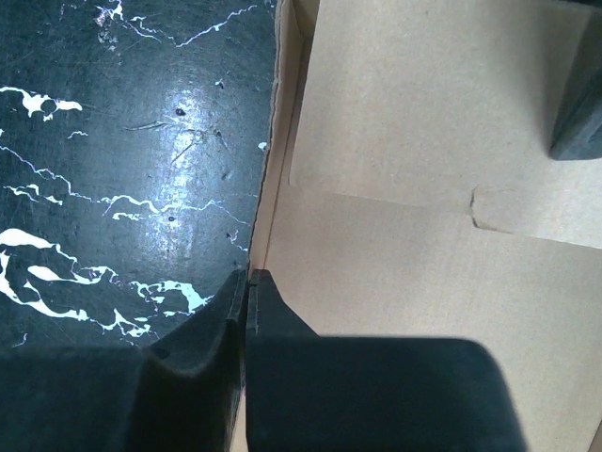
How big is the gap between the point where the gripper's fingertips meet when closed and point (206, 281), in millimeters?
49

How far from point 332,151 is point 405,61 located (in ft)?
0.098

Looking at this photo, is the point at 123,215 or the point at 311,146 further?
the point at 123,215

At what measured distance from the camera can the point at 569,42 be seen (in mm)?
109

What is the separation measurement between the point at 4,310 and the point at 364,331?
6.98 inches

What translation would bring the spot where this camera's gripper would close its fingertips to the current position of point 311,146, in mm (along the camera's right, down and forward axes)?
(22, -42, -31)

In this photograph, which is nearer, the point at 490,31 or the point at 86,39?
the point at 490,31

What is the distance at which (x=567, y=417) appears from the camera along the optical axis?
0.207 meters

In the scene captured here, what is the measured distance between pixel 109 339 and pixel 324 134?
153 millimetres

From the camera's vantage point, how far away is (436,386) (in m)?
0.032

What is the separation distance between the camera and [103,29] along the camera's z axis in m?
0.164

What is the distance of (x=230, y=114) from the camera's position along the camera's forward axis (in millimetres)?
173

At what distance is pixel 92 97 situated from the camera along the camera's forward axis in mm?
170

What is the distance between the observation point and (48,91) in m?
0.169

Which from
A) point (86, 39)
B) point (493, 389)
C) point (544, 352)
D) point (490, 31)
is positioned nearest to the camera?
point (493, 389)

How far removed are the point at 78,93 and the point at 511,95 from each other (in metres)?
0.164

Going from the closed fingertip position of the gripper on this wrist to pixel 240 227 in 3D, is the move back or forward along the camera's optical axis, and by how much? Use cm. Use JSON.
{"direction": "forward", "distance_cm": 3.7}

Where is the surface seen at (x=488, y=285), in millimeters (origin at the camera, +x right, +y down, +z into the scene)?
(84, 27, 191)

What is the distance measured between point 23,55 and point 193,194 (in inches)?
3.67

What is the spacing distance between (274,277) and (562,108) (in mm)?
124

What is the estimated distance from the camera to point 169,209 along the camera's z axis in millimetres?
182

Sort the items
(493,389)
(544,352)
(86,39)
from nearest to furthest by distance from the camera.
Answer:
(493,389)
(86,39)
(544,352)

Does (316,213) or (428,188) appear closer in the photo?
(428,188)

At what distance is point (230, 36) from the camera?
16.7cm

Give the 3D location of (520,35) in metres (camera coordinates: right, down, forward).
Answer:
(0.056, -0.049, 0.109)

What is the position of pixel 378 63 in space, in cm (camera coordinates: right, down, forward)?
(2.0, -4.3, 11.0)

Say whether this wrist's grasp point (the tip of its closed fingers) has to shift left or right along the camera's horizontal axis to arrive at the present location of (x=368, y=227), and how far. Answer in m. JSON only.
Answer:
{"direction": "right", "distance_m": 0.049}
